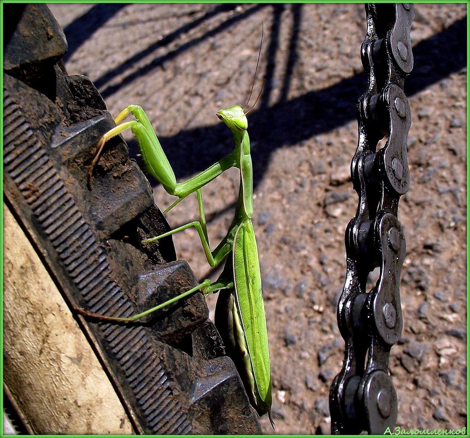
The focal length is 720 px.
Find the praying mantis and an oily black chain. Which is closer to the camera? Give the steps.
Praying mantis: pixel (231, 249), depth ~ 15.3 cm
Oily black chain: pixel (375, 229), depth ~ 12.5 cm
Depths: 12.5 < 15.3
Closer to the camera: oily black chain
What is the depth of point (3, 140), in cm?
10.8
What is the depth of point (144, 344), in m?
0.119
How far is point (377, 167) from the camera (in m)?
0.131
